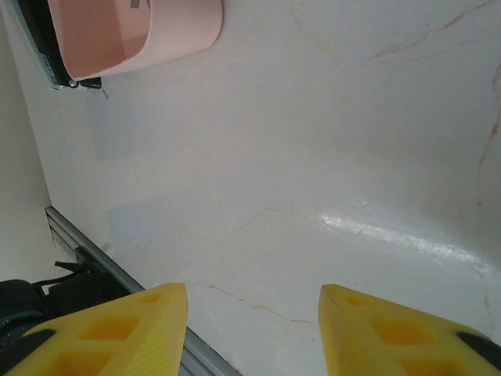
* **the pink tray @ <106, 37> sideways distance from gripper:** 10.6 cm to the left
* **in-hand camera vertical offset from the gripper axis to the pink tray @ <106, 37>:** 7.1 cm up
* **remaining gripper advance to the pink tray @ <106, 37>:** 17.7 cm
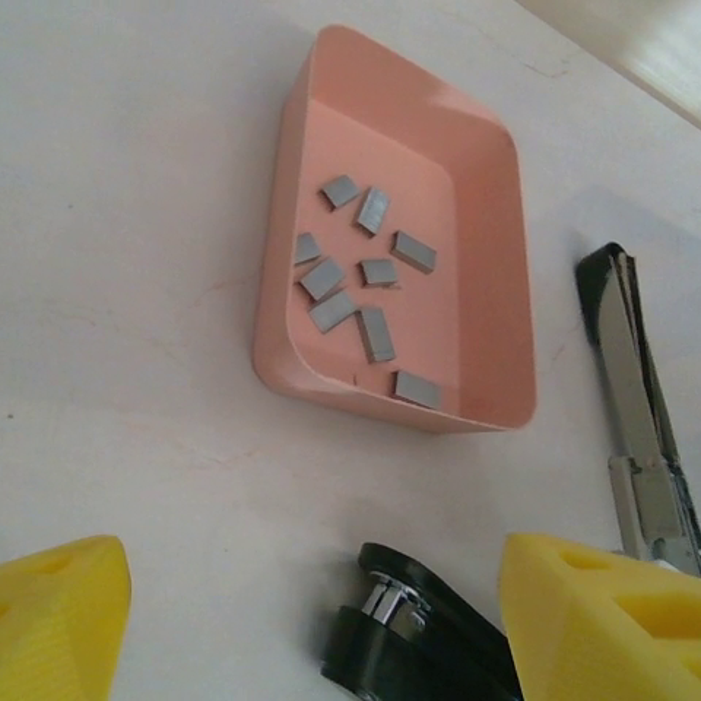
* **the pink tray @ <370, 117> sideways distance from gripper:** 3.2 cm to the right
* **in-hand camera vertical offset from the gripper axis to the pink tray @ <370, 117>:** 5.1 cm up
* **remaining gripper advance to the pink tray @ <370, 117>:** 26.9 cm
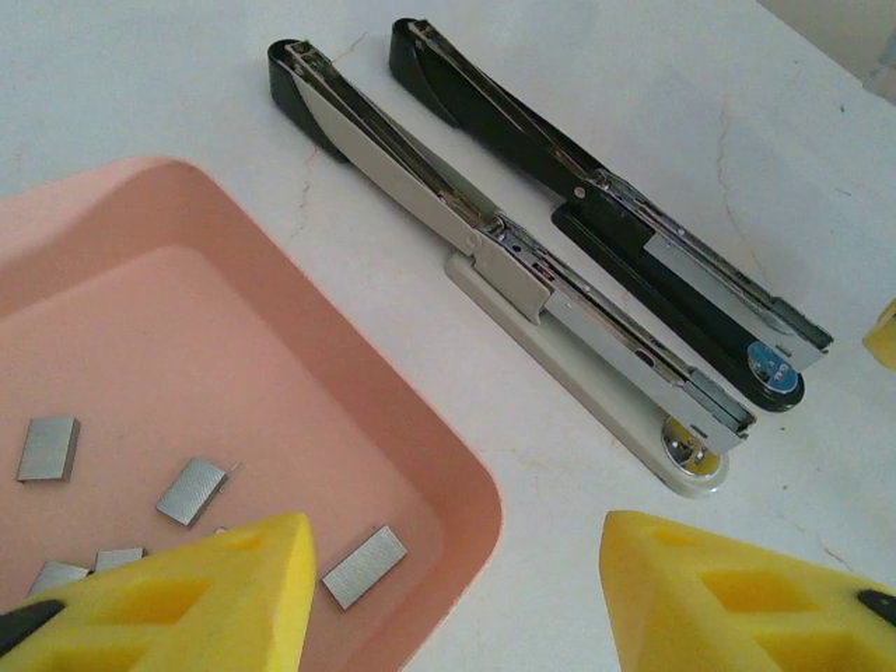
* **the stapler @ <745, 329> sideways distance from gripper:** 13.9 cm to the right
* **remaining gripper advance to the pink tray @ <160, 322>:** 11.7 cm
